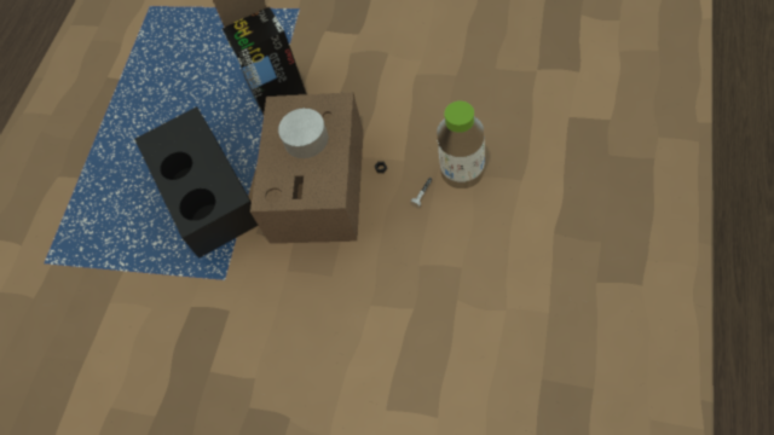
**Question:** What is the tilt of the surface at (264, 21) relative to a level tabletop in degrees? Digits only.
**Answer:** 0

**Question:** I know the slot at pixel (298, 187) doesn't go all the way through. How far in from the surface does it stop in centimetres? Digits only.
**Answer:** 1.8

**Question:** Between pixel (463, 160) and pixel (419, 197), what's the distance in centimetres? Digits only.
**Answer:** 7.3

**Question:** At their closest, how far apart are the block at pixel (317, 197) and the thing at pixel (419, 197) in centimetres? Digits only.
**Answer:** 5.8

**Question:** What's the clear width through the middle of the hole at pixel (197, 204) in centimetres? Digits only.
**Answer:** 4.1

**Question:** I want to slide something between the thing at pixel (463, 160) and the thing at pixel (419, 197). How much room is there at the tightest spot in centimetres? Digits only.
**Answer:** 1.2

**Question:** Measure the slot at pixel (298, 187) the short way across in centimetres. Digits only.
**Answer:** 1.0

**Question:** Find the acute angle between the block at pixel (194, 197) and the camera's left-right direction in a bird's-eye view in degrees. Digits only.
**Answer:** 60

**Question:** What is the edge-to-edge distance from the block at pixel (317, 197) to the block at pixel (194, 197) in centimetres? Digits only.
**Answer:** 1.0

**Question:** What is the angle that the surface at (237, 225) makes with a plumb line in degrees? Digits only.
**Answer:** 0

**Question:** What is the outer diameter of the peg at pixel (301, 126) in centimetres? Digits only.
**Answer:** 4.8

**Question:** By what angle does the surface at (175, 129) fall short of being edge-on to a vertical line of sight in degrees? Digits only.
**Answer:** 90

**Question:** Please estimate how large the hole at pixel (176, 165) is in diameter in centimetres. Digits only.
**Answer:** 3.8

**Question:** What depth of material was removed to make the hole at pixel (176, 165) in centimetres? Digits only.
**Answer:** 3.5

